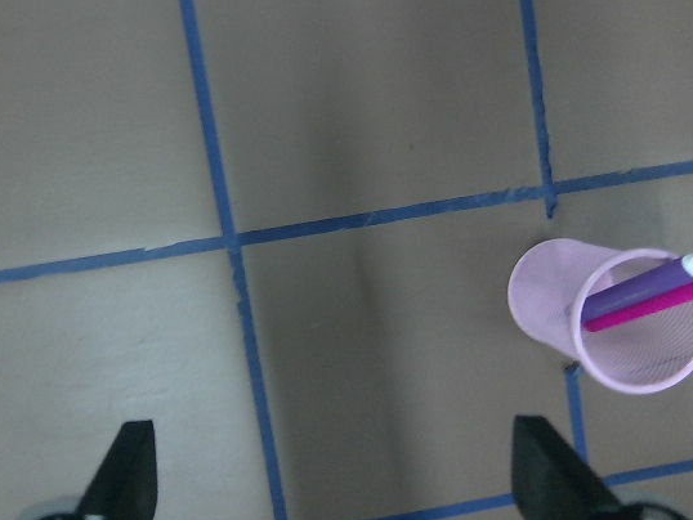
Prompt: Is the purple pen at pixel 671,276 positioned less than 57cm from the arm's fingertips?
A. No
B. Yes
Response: B. Yes

